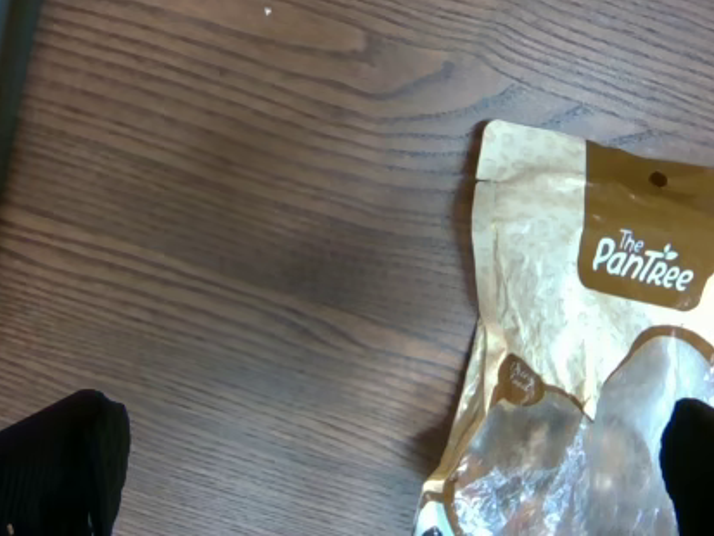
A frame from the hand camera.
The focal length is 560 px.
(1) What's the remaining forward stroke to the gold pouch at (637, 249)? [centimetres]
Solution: 13.0 cm
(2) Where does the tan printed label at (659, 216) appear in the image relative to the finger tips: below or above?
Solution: above
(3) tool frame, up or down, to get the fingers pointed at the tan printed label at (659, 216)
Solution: down
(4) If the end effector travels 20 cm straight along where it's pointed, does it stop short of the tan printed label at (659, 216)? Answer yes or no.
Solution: no
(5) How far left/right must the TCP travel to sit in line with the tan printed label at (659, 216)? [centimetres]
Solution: right 11.1 cm
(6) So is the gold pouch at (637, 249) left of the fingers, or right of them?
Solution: right
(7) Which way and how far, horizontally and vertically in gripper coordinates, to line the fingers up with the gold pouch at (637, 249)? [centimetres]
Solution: right 10.1 cm, down 3.6 cm
